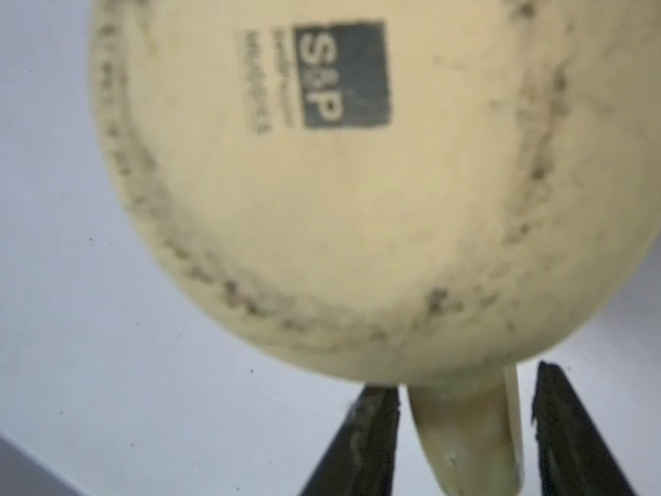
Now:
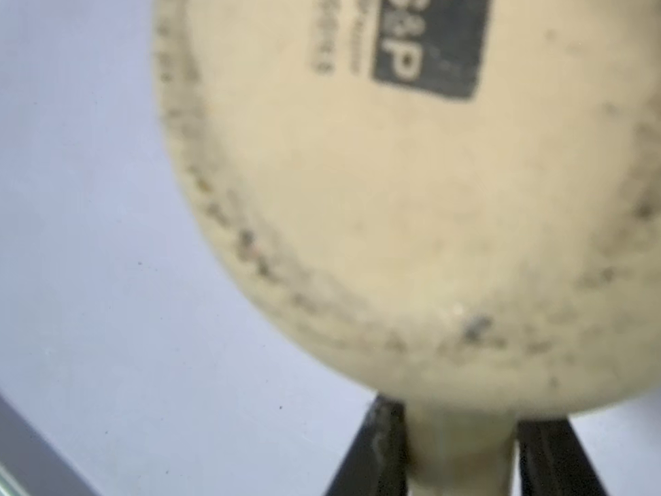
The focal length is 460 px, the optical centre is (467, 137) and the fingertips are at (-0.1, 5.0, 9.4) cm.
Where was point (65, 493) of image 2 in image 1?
[17, 476]
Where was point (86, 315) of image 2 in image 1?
[29, 296]
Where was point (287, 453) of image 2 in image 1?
[260, 414]
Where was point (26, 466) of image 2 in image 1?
out of view
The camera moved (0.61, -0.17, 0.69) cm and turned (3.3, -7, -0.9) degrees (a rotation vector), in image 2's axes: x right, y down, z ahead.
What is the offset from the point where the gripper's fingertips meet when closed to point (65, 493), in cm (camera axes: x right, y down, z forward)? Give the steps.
In image 1: (17, 476)
Lens distortion: small
Corrected for the turn = (17, 476) rotated by (-3.3, 7, 0.9) degrees = (95, 474)
Disparity in x = 95 - 65 = 30 px
Pixels from centre = 95 - 467 = -372 px
Depth = (focal length × move right - pixels from centre × move ahead) / disparity = (460 × 0.61 - (-372) × 0.69) / 30 = (280.6 - (-256.68)) / 30 = 537.28 / 30 = 17.9 cm
Right of the camera ≈ -15.7 cm
Down from the camera ≈ 13.1 cm
From the fingertips = (right, down, depth) - fingertips = (-15.7, 13.1, 17.9) - (-0.1, 5.0, 9.4) = (-15.6, 8.1, 8.5) cm
Would the fingertips close on that exact spot? no
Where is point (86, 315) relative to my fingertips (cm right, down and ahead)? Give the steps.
In image 1: (29, 296)
Lens distortion: small
Corrected for the turn = (29, 296) rotated by (-3.3, 7, 0.9) degrees = (116, 303)
Disparity in x = 116 - 86 = 30 px
Pixels from centre = 116 - 467 = -351 px
Depth = (focal length × move right - pixels from centre × move ahead) / disparity = (460 × 0.61 - (-351) × 0.69) / 30 = (280.6 - (-242.19)) / 30 = 522.79 / 30 = 17.4 cm
Right of the camera ≈ -14.5 cm
Down from the camera ≈ 6.3 cm
From the fingertips = (right, down, depth) - fingertips = (-14.5, 6.3, 17.4) - (-0.1, 5.0, 9.4) = (-14.4, 1.3, 8.0) cm
Would the fingertips close on that exact spot? no
